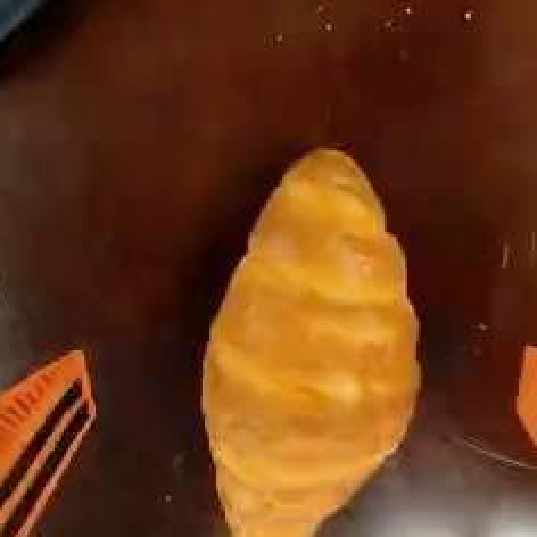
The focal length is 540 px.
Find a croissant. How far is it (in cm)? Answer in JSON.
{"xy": [310, 369], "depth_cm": 14.9}
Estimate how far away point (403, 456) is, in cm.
20.6
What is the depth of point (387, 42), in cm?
16.4
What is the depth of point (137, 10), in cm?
16.5
